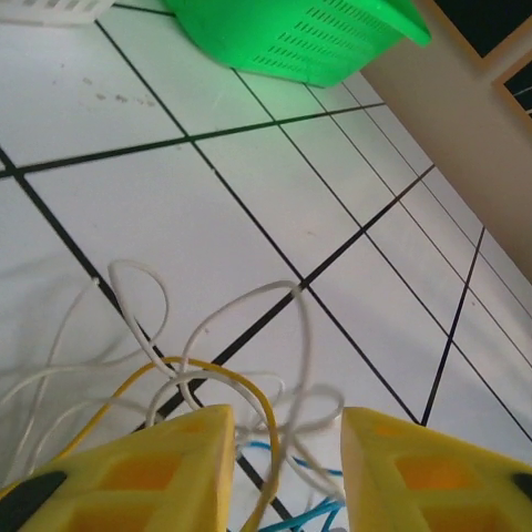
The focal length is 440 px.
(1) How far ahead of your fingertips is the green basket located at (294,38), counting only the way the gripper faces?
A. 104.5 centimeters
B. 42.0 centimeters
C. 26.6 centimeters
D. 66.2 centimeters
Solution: C.
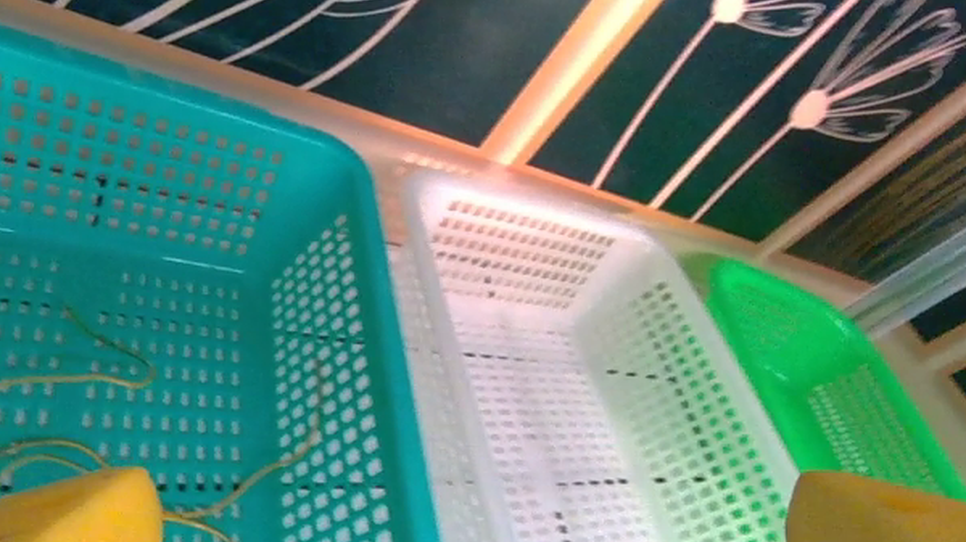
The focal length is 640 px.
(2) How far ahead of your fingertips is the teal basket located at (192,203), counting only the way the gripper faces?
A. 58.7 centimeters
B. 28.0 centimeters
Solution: B.
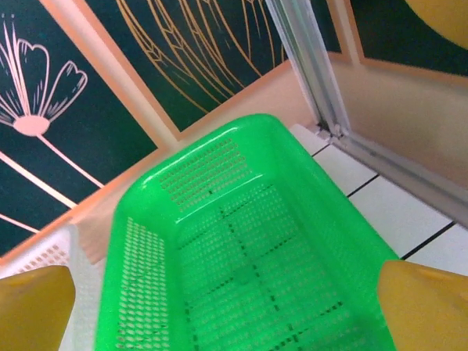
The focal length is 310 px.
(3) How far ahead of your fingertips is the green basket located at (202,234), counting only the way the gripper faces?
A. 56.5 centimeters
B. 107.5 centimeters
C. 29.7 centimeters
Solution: C.
